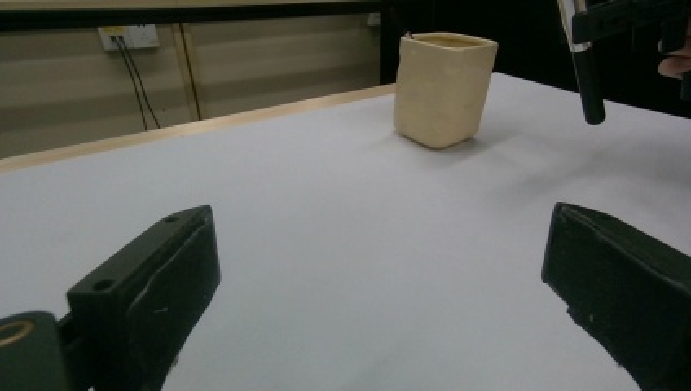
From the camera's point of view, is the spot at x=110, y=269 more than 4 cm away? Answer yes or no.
Yes
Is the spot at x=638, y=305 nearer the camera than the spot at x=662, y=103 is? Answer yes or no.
Yes
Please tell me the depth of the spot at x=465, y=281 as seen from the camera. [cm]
23.2
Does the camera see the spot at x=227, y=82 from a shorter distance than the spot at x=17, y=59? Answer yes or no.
No
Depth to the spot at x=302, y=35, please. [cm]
155.7
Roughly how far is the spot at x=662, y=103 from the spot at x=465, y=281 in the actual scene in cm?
85.1
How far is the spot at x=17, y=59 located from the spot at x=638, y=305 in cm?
151.1
